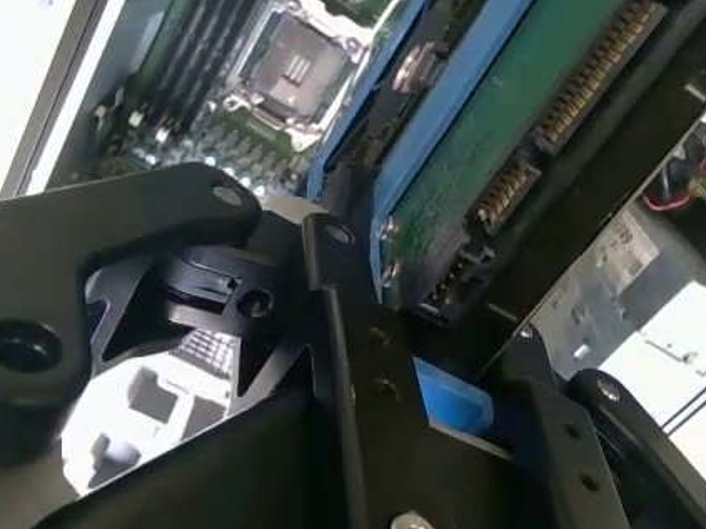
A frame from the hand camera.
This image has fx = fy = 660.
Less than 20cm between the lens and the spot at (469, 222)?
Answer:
Yes
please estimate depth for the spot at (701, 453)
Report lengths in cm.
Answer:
42.8cm
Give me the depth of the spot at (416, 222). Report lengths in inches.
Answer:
4.9in
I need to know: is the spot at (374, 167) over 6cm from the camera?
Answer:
Yes
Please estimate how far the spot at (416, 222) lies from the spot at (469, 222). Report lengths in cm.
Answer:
1.8cm
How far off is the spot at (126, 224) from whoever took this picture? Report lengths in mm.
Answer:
92mm
